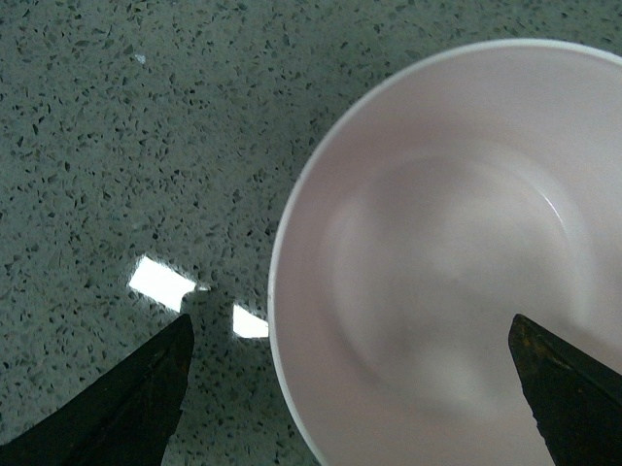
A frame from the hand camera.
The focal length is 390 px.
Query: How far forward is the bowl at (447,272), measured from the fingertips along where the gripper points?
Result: 1.3 inches
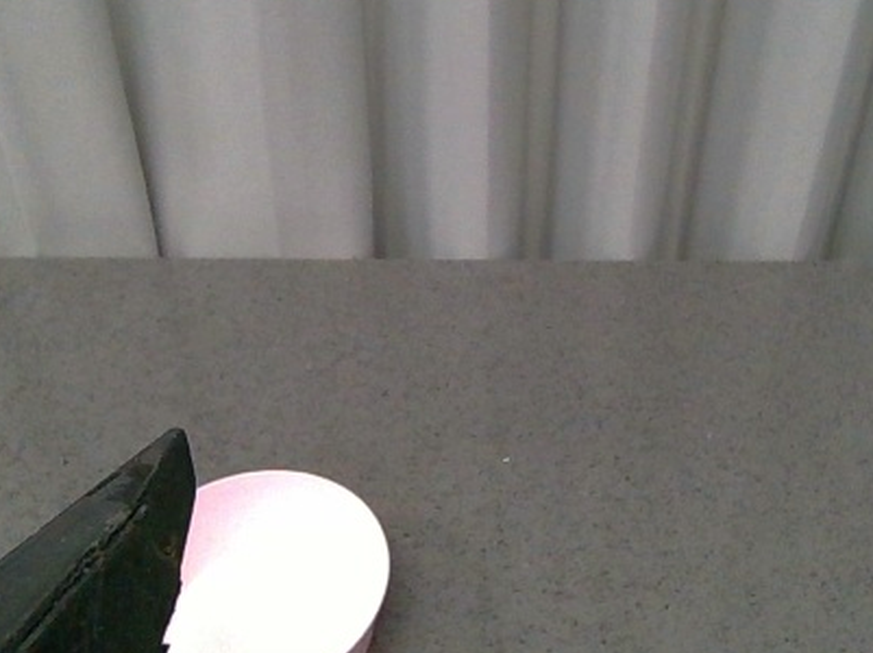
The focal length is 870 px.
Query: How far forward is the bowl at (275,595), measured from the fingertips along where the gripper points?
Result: 8.3 inches
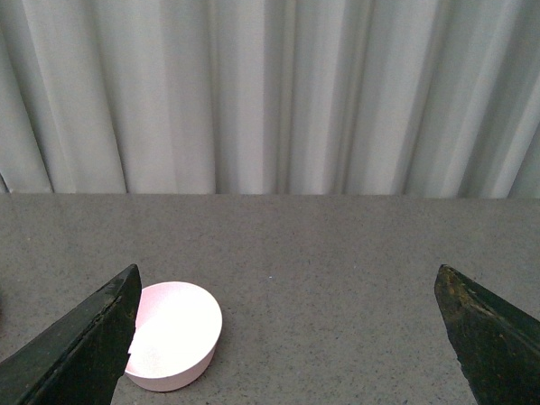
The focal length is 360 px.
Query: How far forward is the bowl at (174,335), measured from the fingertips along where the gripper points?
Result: 8.2 inches
